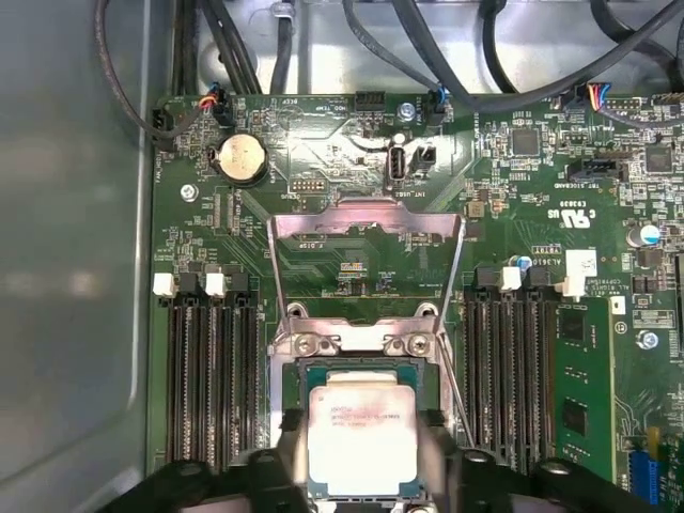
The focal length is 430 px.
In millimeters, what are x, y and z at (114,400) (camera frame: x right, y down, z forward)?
(-84, 52, 158)

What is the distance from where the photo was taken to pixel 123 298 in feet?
0.541

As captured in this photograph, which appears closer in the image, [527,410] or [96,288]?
[96,288]

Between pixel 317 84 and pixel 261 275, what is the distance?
0.095 m

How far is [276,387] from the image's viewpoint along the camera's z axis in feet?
0.574

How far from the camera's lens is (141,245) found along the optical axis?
0.177 meters

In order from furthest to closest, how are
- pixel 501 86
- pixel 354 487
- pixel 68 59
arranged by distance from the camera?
pixel 501 86 > pixel 354 487 > pixel 68 59

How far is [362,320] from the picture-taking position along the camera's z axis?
179 mm

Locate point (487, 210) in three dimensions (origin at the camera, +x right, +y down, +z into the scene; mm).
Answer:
(64, -22, 182)

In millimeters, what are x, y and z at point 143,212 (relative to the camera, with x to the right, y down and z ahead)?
(-83, -21, 179)

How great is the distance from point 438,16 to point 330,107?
74 millimetres

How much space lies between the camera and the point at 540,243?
7.09 inches

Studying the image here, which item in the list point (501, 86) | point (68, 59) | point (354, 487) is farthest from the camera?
point (501, 86)

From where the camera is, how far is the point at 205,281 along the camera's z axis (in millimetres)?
179

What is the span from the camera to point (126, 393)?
0.545 ft

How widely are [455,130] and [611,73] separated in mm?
83

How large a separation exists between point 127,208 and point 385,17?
147 mm

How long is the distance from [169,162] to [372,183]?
0.292ft

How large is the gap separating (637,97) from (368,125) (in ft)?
0.391

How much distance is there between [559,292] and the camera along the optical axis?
16.6 centimetres

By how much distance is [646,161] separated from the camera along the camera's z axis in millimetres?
182

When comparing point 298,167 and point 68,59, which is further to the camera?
point 298,167
